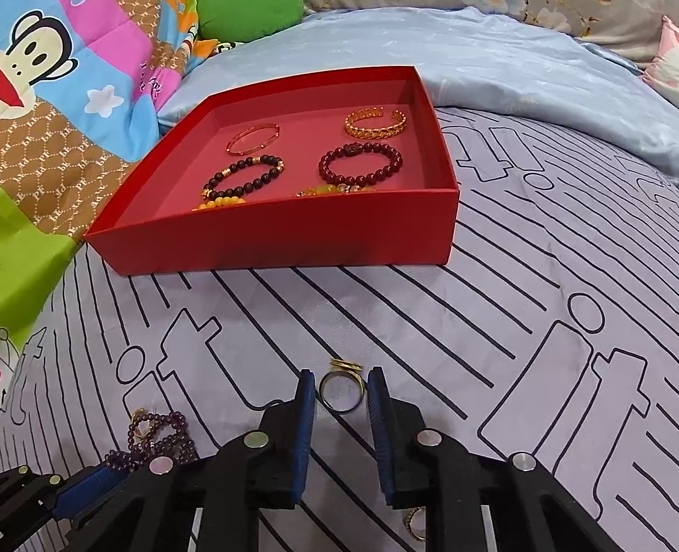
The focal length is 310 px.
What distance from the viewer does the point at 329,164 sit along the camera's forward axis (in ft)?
0.80

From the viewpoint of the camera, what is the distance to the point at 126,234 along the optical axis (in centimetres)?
16.3

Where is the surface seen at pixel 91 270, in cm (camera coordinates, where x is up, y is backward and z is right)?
(1.1, -22.0, -22.4)

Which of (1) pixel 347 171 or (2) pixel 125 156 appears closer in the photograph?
(1) pixel 347 171

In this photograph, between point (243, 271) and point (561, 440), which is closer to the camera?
point (561, 440)

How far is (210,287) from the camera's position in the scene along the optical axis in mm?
180

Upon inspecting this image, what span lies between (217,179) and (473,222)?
0.21 m

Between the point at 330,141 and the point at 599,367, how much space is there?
0.876 ft

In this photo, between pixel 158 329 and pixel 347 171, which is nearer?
pixel 158 329

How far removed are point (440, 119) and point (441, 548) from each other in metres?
0.33

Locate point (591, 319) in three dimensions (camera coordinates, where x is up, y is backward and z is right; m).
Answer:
(-0.020, -0.128, 0.136)

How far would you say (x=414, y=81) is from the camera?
26.9 cm

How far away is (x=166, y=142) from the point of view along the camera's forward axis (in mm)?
252

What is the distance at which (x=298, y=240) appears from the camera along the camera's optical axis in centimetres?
15.9

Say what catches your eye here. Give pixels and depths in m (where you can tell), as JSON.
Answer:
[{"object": "red tray", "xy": [287, 241], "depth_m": 0.161}, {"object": "cartoon quilt", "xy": [9, 113]}, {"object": "light blue pillow", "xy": [515, 64], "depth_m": 0.326}, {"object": "green cushion", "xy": [250, 7]}, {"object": "gold ring", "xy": [342, 393]}]

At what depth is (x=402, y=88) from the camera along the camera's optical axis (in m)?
0.29

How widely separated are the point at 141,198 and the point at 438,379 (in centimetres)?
26.3

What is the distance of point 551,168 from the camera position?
0.21m
